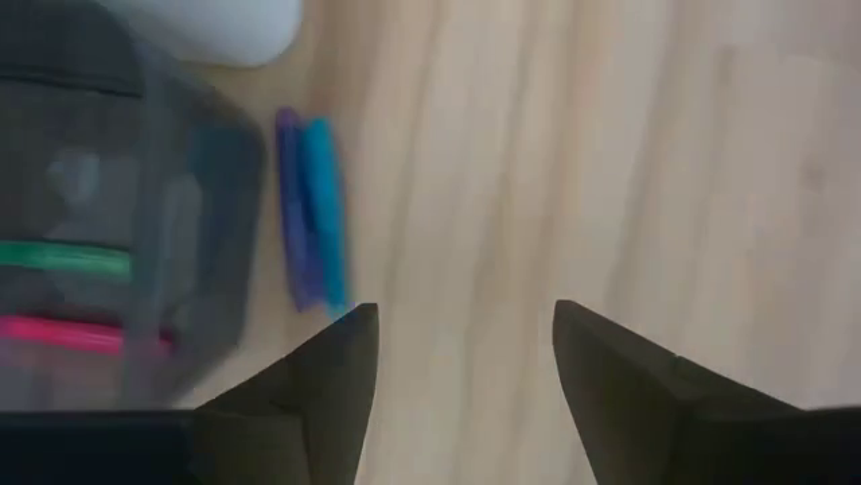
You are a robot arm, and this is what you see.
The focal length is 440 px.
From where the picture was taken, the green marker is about 20.1 centimeters away.
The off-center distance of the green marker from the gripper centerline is 18.7 centimeters left.
